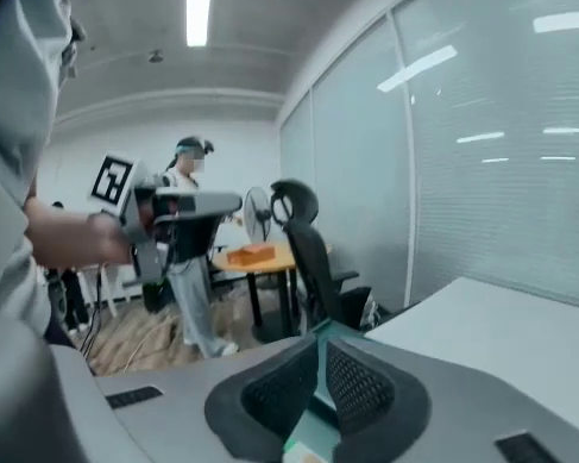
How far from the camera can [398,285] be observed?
3.253ft

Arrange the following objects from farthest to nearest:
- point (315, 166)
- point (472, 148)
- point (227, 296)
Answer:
point (227, 296)
point (315, 166)
point (472, 148)

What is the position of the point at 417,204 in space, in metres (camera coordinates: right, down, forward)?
(0.700, -0.164, 0.835)

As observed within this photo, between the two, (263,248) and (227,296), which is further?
(227,296)

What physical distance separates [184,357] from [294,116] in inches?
125.10

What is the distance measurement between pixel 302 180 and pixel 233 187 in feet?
4.558

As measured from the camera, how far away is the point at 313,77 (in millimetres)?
1788

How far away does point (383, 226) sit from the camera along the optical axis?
1.106m

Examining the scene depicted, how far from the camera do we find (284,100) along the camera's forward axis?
2.759 m

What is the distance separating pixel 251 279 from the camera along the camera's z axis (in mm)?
1608

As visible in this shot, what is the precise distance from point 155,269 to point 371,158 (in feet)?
4.372

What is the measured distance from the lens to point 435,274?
741mm

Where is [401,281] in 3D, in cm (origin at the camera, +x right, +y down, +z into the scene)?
(70.4, 31.5, 97.4)

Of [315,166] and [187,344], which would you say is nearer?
[187,344]

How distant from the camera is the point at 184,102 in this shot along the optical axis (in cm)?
280.6

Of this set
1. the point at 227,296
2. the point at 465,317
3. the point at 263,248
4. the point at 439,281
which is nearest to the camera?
the point at 465,317

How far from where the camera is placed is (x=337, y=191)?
1.606 meters

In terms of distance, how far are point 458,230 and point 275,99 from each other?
128.55 inches

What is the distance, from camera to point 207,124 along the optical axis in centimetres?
297.1

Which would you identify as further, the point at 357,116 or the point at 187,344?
the point at 187,344

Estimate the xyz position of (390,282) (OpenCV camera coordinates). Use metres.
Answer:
(0.679, 0.346, 1.063)

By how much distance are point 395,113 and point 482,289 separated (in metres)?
1.083

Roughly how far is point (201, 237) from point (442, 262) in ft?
3.340
